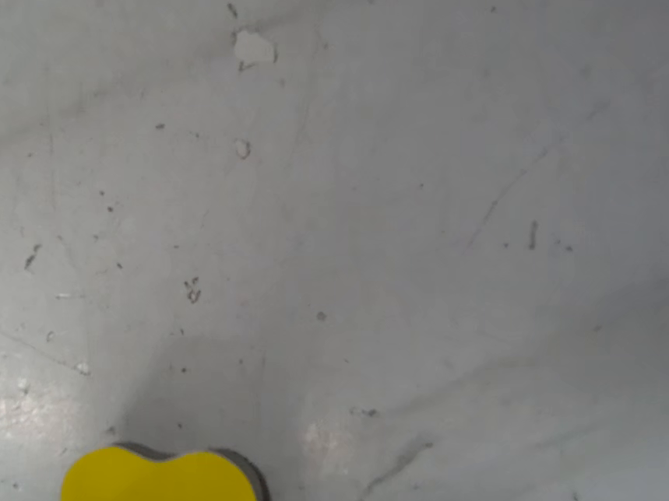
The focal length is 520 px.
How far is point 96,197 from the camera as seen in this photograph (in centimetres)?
10.2

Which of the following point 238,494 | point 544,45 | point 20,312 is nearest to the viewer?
point 238,494

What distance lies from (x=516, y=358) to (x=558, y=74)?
0.06 m

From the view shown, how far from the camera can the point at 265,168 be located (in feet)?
0.36

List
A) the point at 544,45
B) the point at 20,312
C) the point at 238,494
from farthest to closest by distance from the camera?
the point at 544,45, the point at 20,312, the point at 238,494

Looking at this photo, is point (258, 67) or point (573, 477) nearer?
point (258, 67)

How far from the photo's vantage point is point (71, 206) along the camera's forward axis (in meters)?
0.10

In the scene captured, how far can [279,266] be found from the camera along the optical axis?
11.4 centimetres

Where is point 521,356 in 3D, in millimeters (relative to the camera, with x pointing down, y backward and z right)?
(22, -130, 37)

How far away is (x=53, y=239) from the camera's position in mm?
101

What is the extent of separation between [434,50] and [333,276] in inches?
1.82

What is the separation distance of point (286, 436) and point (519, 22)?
0.09m

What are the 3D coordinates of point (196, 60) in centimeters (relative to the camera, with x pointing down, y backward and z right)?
(-3.6, -10.5, -2.8)

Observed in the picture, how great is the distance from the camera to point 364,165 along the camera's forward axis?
11.6 cm

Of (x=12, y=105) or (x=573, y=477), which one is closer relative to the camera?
(x=12, y=105)

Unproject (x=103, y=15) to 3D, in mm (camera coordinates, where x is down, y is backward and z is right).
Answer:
(-45, -99, -46)

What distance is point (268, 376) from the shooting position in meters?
0.12

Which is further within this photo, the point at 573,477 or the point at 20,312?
the point at 573,477

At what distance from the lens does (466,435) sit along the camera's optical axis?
129 millimetres

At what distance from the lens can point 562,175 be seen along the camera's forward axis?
127 millimetres

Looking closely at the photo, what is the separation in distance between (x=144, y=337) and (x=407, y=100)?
0.234 feet
